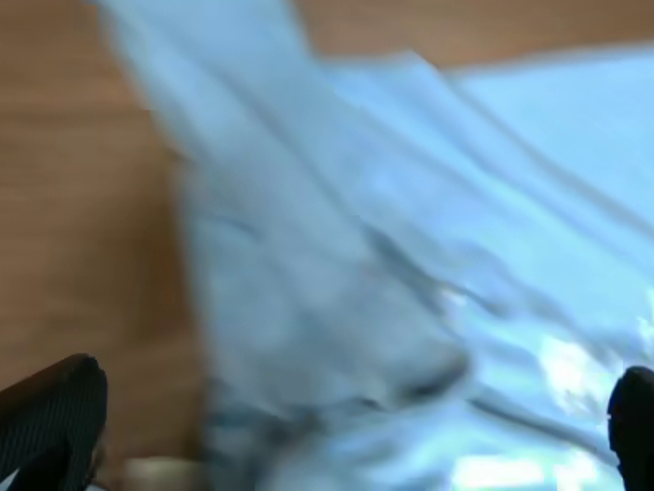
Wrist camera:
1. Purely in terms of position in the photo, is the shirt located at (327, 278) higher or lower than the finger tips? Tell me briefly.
The shirt located at (327, 278) is higher in the photo.
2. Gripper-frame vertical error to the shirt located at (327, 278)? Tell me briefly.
The gripper should go 6.4cm down.
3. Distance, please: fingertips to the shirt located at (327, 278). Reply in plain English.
Straight-line range from the fingertips to the shirt located at (327, 278): 14.1cm.
